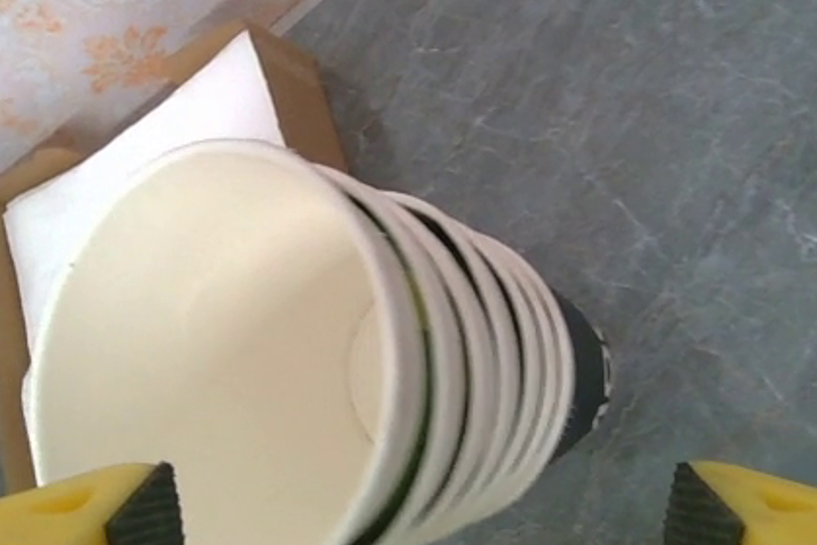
| distance from fingertips to the napkin box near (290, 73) | 31.7 centimetres. |
